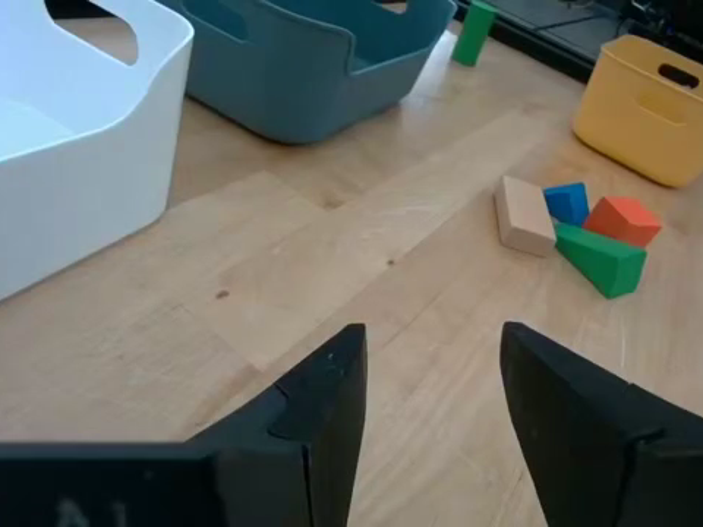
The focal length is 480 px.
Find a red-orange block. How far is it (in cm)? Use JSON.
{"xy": [621, 220], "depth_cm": 29.1}
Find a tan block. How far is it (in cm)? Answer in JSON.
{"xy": [526, 229], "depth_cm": 27.3}
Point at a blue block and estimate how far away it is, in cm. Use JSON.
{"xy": [566, 198], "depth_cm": 31.7}
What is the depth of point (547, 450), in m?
0.082
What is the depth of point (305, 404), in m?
0.067
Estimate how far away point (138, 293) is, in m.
0.177
